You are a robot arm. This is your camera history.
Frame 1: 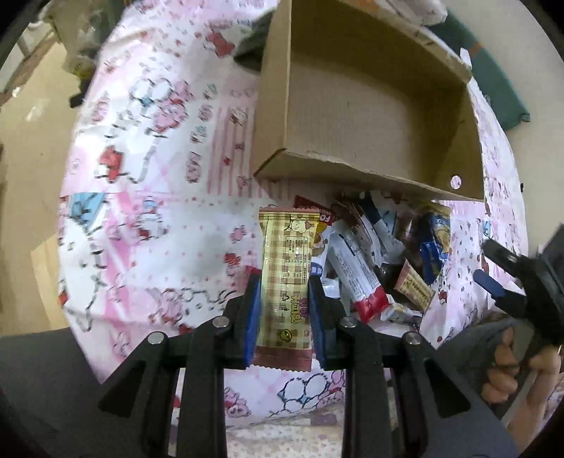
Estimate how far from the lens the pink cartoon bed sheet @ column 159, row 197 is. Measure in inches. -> 6.7 inches.
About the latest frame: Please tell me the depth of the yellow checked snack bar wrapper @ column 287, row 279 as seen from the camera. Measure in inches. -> 4.6 inches.
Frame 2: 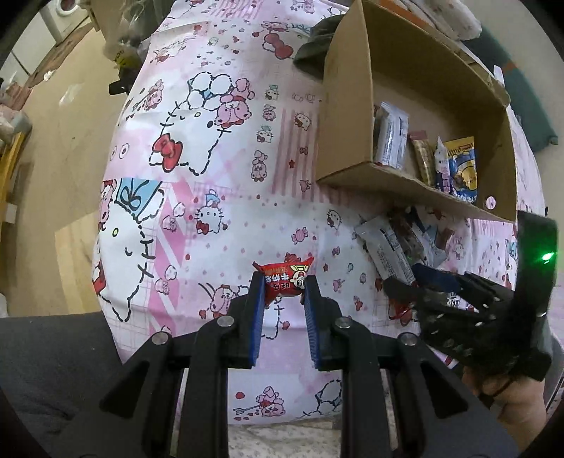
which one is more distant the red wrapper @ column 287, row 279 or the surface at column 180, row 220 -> The surface at column 180, row 220.
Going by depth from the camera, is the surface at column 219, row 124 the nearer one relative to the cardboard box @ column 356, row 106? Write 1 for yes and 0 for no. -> 0
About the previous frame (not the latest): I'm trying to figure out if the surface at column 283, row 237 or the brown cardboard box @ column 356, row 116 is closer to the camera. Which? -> The surface at column 283, row 237.
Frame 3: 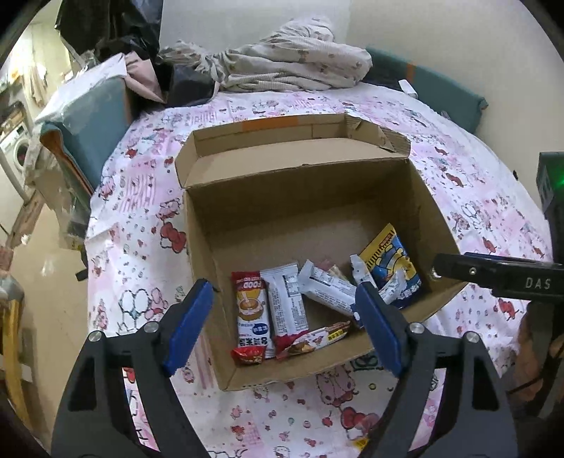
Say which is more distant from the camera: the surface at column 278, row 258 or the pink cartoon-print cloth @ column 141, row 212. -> The pink cartoon-print cloth @ column 141, row 212.
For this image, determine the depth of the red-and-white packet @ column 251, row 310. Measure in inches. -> 9.0 inches.
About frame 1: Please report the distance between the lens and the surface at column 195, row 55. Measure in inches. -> 7.9 inches.
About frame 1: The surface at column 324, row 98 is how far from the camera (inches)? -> 8.8 inches.
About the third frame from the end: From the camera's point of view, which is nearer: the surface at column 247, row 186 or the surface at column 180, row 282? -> The surface at column 180, row 282.
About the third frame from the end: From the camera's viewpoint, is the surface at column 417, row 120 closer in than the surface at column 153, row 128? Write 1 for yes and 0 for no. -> 0
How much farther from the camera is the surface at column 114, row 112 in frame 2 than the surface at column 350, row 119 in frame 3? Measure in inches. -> 10.1 inches.
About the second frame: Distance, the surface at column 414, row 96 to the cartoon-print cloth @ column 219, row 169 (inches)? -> 11.3 inches.
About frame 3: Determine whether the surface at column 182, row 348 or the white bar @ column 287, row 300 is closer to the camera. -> The surface at column 182, row 348.
